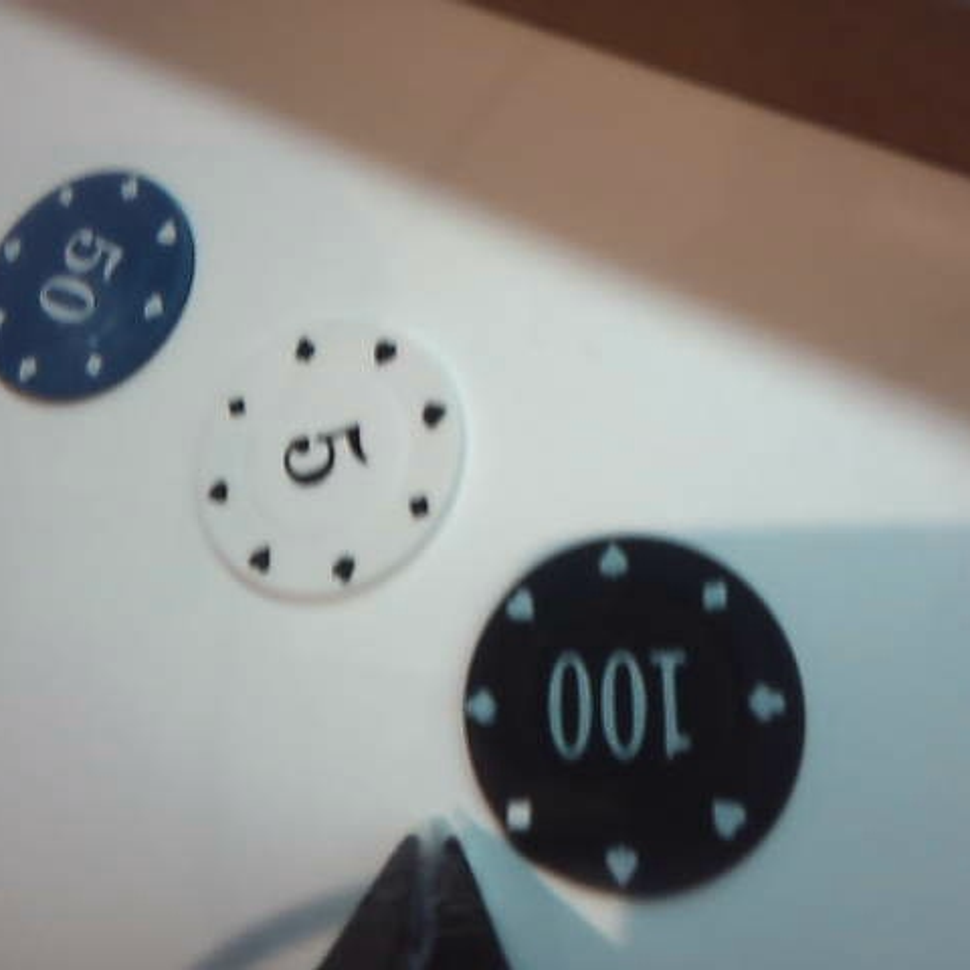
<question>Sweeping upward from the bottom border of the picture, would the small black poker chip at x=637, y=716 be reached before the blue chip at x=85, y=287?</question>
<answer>Yes</answer>
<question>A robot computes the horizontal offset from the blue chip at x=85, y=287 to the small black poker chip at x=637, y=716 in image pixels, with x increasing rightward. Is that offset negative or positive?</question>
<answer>Positive</answer>
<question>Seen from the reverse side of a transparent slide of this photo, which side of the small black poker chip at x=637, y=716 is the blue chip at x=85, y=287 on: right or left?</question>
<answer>Right</answer>
